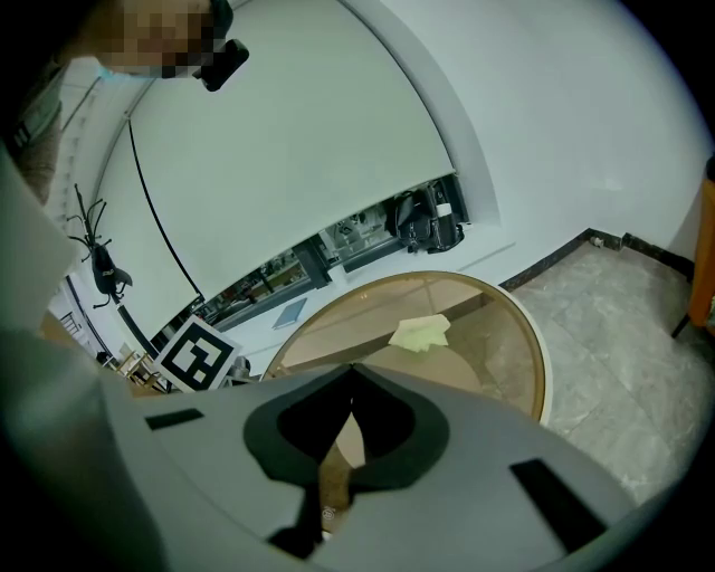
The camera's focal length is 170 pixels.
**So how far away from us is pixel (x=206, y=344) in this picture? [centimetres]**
12.1

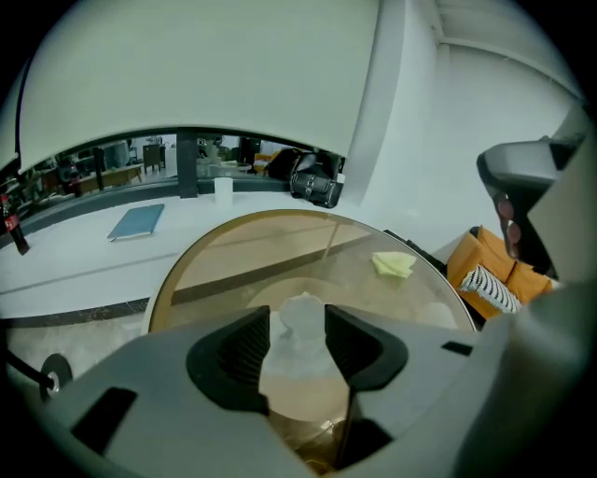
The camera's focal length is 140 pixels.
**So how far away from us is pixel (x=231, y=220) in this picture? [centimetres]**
30.2

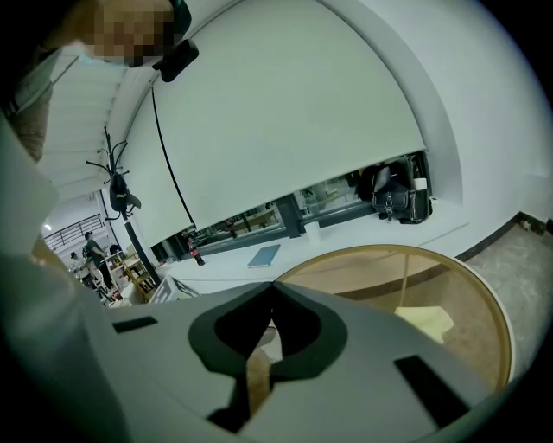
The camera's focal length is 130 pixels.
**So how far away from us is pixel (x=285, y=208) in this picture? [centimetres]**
81.0

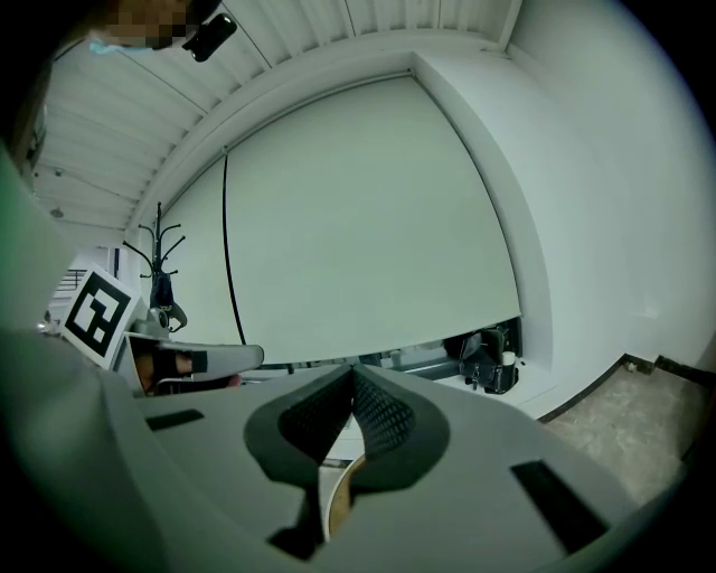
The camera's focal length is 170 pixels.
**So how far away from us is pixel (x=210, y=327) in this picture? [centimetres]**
113.4

